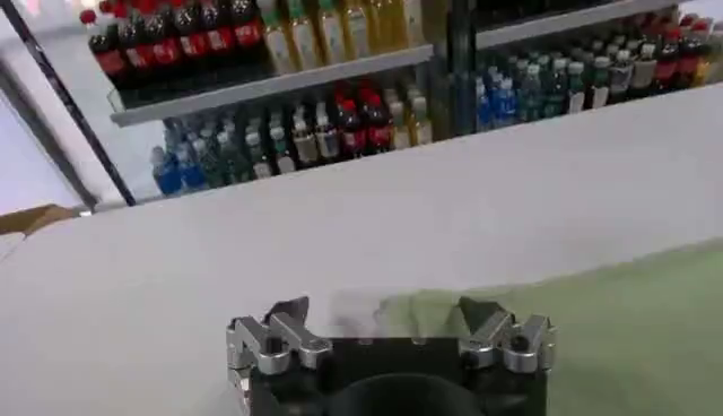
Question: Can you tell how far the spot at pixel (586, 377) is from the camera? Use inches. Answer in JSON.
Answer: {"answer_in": 7.1}

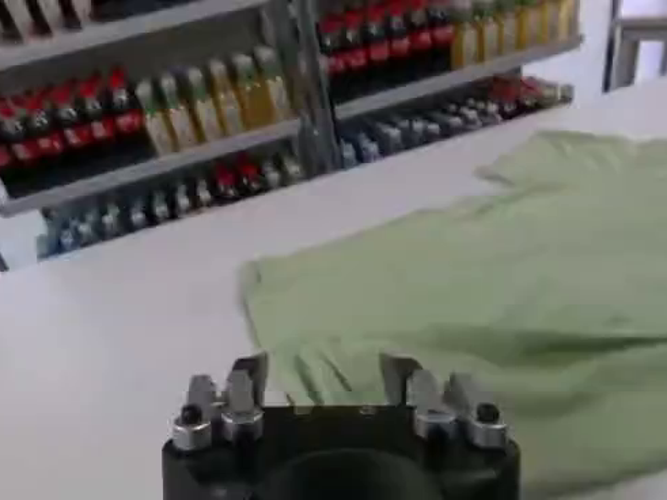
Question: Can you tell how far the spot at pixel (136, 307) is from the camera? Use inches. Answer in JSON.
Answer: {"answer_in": 18.1}

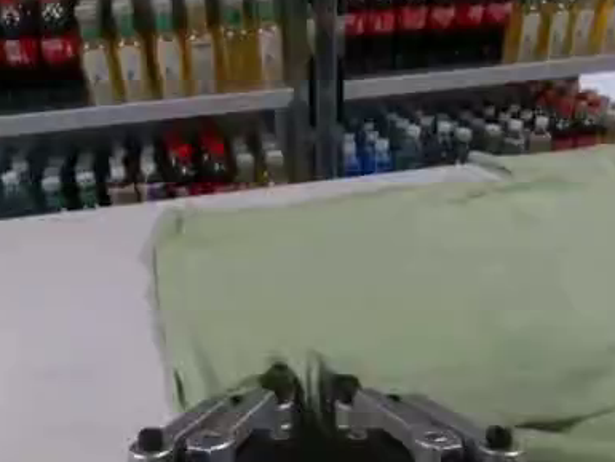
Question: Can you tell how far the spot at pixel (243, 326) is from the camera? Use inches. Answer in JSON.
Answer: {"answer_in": 12.4}

